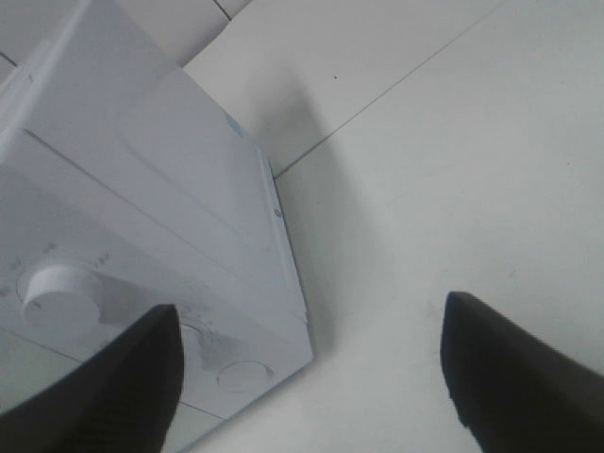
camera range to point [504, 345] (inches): 3.8
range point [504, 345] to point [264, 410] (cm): 29.0
